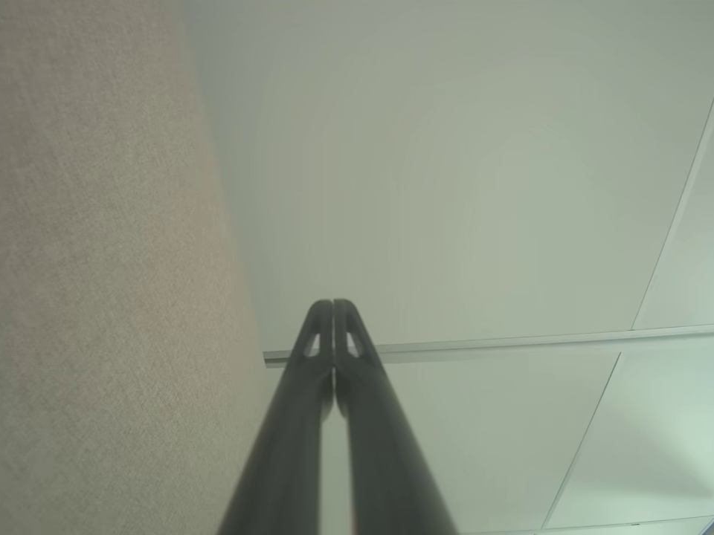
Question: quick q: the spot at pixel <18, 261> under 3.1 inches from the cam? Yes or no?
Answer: No

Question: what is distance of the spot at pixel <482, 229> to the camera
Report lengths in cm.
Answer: 65.8 centimetres.

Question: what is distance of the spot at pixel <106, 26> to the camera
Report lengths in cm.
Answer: Its depth is about 20.6 centimetres.

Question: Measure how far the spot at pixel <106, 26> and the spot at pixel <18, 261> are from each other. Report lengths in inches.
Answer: My estimate is 6.1 inches.

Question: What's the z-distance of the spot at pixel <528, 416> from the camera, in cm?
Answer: Roughly 88.0 centimetres.

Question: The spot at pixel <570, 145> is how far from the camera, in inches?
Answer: I'd estimate 23.5 inches.

